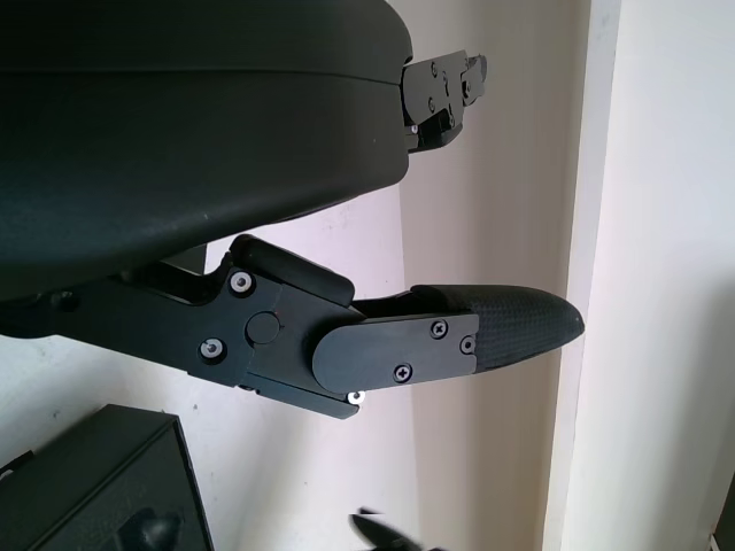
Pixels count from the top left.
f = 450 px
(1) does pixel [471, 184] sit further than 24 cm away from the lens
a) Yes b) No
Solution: a)
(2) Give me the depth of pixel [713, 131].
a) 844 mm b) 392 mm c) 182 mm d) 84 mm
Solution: b)
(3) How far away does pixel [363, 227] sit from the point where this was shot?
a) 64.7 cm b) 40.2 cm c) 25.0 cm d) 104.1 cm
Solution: b)
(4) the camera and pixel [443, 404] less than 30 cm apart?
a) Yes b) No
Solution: b)
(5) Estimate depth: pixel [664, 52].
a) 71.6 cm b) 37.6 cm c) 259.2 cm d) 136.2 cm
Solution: b)
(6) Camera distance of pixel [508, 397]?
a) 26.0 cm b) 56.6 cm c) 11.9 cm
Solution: b)
